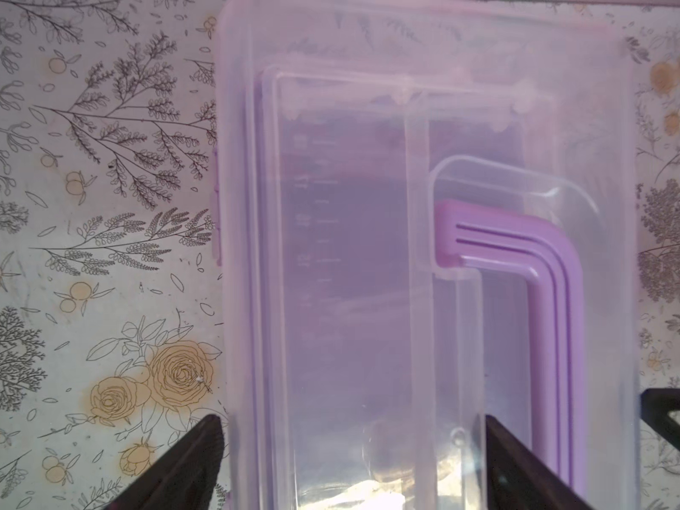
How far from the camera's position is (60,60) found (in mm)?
189

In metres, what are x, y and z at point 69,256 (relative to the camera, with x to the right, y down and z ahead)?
(-0.169, 0.001, 0.185)

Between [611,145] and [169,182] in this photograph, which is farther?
[611,145]

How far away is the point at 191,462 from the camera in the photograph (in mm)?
74

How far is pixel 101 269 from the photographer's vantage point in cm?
18.8

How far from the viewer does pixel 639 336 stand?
0.247 meters

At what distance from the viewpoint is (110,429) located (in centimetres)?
18.5

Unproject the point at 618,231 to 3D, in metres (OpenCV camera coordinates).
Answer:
(0.249, -0.019, 0.246)

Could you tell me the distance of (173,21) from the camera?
19.9 cm

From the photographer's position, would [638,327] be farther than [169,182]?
Yes

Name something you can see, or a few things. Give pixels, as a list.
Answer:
- lid (341,264)

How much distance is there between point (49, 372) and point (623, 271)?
44.3 cm

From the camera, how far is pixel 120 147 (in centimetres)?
19.2

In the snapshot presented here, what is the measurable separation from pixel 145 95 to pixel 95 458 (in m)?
0.221

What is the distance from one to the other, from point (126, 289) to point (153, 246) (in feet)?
0.100

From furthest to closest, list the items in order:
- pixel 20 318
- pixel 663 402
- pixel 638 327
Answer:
1. pixel 638 327
2. pixel 20 318
3. pixel 663 402

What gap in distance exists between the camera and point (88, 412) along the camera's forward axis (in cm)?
18.3

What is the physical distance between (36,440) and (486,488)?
256 mm
